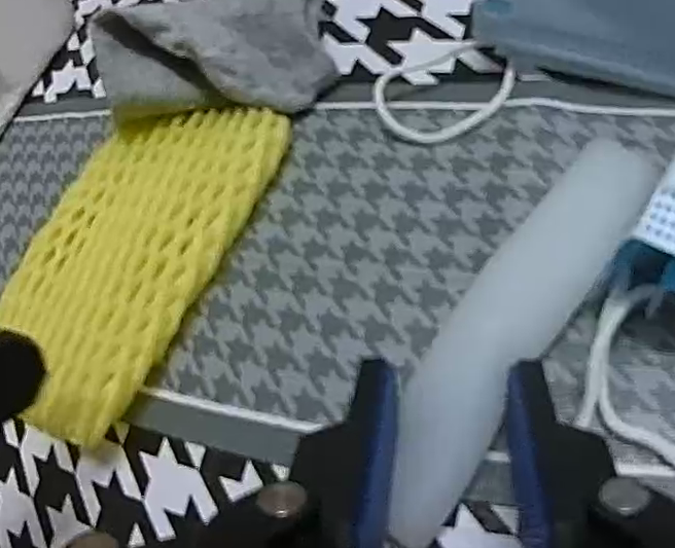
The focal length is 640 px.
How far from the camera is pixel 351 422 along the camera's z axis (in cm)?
10.3

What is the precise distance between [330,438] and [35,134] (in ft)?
0.719

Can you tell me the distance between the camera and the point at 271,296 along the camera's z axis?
0.533ft

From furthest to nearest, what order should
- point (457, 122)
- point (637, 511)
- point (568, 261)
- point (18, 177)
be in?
point (18, 177)
point (457, 122)
point (568, 261)
point (637, 511)

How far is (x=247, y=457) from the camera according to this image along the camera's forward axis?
0.457 feet

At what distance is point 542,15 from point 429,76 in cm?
4.5

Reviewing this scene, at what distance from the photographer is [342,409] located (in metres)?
0.139

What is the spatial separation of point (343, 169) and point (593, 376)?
9.5cm

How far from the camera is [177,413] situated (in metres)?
0.151

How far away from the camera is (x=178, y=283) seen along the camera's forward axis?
0.161 m

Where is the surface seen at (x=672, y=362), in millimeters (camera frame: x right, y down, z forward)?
(70, 20, 120)

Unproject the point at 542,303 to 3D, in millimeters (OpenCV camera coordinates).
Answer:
(43, 7, 127)

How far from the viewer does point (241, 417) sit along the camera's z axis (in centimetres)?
14.5

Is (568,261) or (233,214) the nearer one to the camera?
(568,261)

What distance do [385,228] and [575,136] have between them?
5.9 cm

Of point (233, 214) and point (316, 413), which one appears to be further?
point (233, 214)

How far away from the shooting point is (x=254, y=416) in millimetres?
145

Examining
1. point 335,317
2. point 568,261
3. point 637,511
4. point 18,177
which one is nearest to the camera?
point 637,511

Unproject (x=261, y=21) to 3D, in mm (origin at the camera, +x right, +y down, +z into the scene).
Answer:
(-27, -82, 195)

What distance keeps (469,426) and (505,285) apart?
0.031m

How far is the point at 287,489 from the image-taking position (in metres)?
0.085

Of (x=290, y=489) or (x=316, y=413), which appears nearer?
(x=290, y=489)

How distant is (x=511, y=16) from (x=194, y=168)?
0.103m
